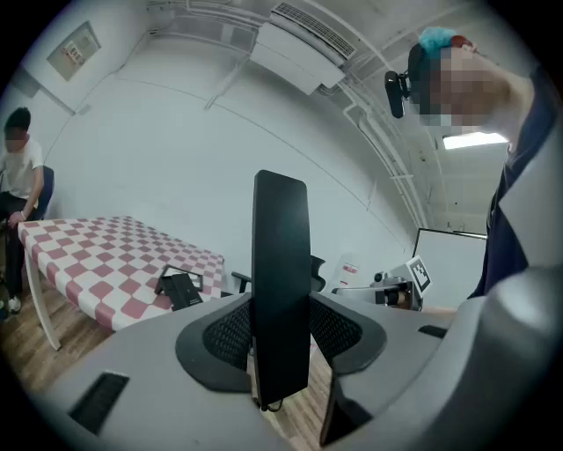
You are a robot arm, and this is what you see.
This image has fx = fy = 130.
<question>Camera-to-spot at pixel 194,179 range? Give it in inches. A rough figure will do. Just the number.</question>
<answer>41</answer>
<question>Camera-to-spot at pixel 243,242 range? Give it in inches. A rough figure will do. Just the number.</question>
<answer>49</answer>
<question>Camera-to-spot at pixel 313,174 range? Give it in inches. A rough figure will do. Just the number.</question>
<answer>59</answer>
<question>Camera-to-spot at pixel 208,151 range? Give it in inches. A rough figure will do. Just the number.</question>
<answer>42</answer>
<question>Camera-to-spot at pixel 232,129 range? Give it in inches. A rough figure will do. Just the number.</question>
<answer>44</answer>
